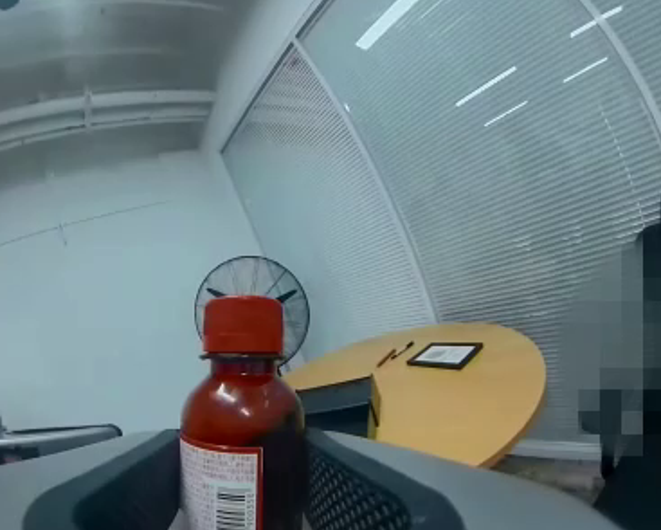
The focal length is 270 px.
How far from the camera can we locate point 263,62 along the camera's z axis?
5.181ft

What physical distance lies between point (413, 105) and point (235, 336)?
4.435 ft

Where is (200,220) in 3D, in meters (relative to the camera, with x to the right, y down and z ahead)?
(-1.023, -0.381, 2.028)

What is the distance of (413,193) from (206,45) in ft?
6.877

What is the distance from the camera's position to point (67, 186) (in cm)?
136.4

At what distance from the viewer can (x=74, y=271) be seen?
49.75 inches

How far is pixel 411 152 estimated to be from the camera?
1233 mm

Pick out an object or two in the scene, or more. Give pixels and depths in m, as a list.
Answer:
- small glossy bottle (242, 460): 0.075 m

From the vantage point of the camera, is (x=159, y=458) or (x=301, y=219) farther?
(x=301, y=219)

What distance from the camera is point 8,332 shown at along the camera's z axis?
2.778ft

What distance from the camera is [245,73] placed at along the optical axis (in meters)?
1.699

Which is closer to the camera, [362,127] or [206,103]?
[362,127]

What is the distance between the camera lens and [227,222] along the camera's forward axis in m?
2.168

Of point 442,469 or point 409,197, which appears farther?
point 409,197

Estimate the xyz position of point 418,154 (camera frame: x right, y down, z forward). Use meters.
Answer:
(0.400, -0.481, 1.215)

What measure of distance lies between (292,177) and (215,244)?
33.10 inches

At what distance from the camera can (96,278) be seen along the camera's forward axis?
135.5cm

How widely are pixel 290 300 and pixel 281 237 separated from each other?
0.477 metres
